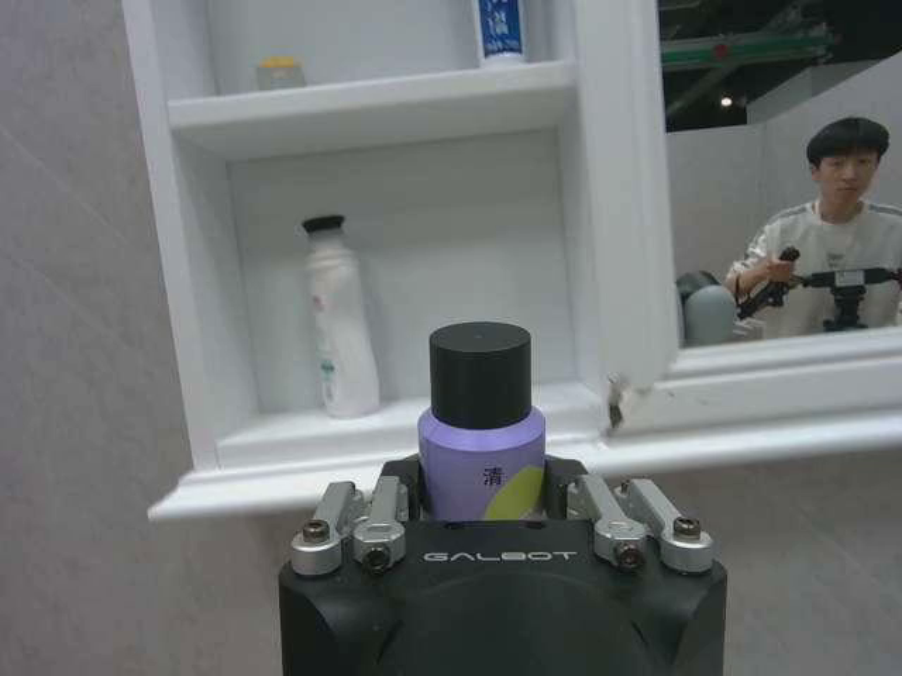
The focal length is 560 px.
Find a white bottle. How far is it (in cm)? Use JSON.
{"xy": [344, 323], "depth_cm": 40.4}
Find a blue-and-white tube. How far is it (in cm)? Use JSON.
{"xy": [498, 27], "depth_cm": 39.0}
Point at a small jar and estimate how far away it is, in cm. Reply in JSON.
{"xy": [282, 72], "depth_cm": 40.2}
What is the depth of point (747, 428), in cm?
35.6
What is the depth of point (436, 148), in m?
0.446
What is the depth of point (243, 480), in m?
0.361
